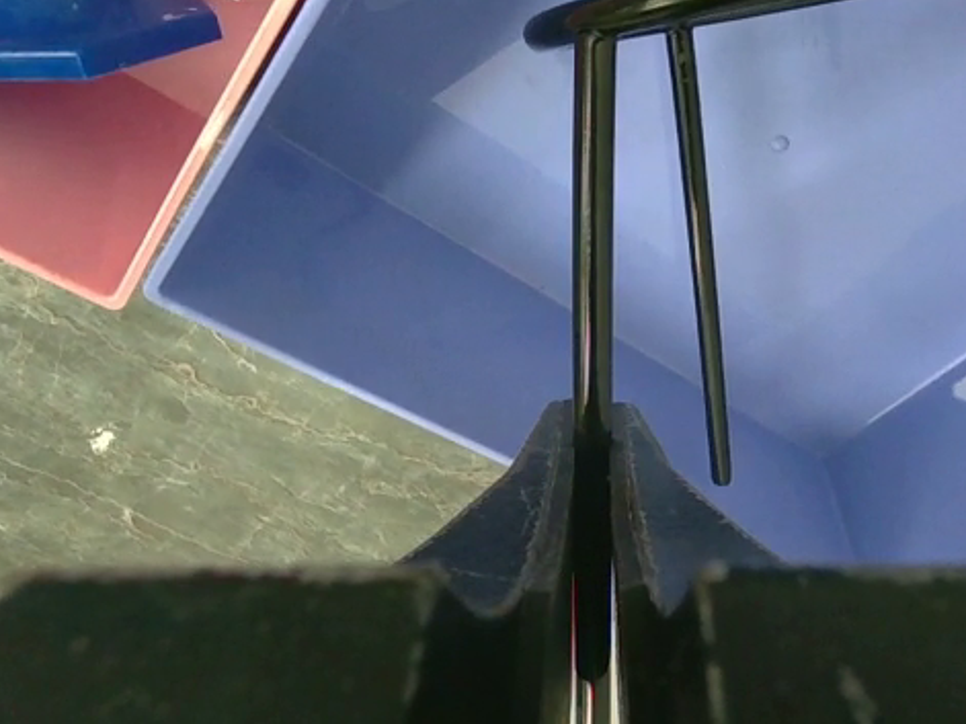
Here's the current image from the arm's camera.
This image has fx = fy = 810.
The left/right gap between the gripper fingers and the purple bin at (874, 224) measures 8.2 centimeters to the right.
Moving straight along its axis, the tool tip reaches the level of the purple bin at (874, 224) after 8.9 centimeters.
